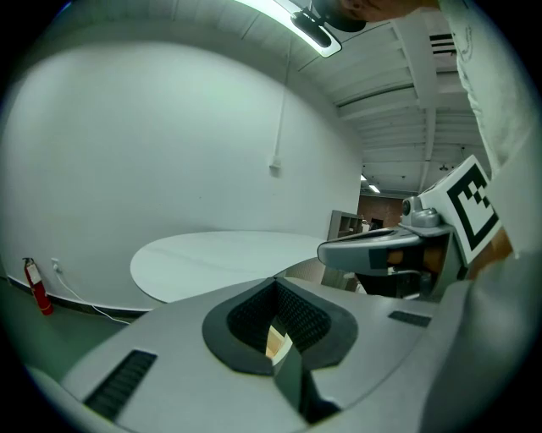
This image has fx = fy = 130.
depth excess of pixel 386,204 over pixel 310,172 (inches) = 128.3
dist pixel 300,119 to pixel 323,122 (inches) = 16.0
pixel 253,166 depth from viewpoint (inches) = 35.7
